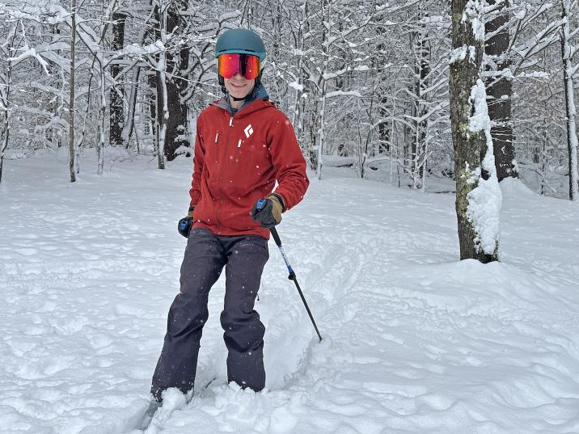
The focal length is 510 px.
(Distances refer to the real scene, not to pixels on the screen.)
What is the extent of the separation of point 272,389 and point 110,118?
17090 millimetres

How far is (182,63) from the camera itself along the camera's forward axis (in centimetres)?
1529

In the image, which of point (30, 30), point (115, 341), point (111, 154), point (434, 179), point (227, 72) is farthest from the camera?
point (434, 179)

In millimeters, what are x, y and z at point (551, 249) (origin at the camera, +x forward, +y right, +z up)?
(7007, 3602, -446)

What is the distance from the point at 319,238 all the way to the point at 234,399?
15.4 ft

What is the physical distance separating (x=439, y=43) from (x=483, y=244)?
11157mm

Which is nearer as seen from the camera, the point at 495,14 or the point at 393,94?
the point at 495,14

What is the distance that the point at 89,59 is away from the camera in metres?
11.8

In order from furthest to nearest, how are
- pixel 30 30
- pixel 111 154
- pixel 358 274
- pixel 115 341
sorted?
pixel 111 154, pixel 30 30, pixel 358 274, pixel 115 341

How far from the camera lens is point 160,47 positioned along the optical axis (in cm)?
1029

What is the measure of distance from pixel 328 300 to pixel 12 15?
7299 millimetres

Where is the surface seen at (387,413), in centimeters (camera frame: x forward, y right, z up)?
(271, 52, -104)

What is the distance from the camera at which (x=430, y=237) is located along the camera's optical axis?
294 inches

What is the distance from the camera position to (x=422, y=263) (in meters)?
5.88

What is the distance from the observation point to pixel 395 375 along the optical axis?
323 cm

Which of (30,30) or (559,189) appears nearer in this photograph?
(30,30)

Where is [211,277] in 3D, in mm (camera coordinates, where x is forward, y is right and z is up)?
(2991, -457, -355)

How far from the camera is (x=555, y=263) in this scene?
619 centimetres

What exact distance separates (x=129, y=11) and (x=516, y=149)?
54.7 ft

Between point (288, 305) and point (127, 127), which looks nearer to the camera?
point (288, 305)

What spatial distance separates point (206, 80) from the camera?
15.1 m

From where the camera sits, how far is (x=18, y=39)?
11589 millimetres

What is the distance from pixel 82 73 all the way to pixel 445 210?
637 inches
